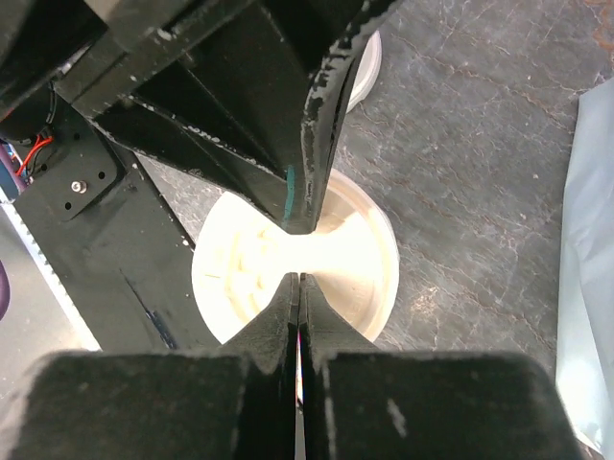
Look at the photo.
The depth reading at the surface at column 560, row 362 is 0.216 m.
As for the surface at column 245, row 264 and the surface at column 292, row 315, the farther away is the surface at column 245, row 264.
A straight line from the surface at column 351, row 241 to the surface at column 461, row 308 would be 0.140 m long.
